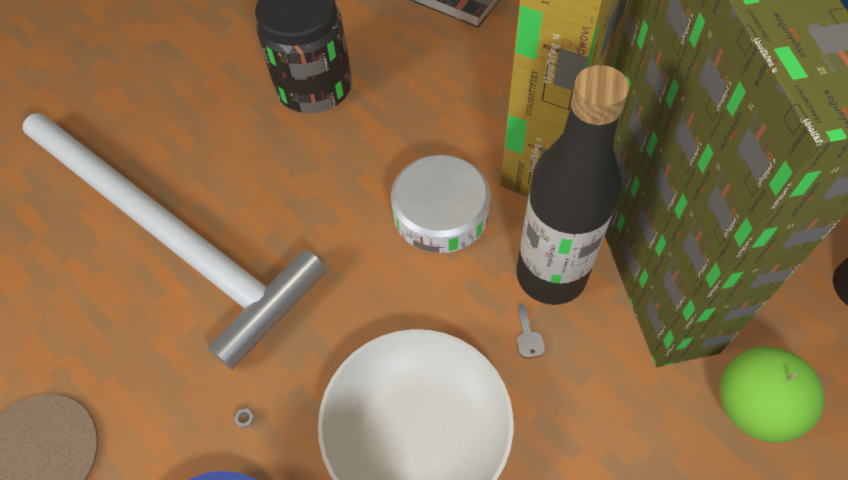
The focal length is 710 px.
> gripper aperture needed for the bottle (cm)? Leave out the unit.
6
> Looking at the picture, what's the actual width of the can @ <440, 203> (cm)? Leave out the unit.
8
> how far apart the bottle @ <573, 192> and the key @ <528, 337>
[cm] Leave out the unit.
16
